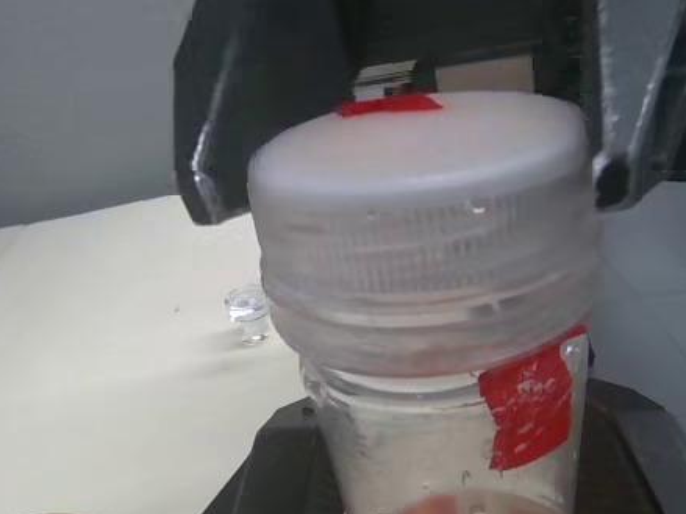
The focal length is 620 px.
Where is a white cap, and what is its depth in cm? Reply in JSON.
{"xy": [425, 221], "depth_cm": 5.2}
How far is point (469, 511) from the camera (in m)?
0.070
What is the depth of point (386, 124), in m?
0.063
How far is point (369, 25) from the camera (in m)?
0.104
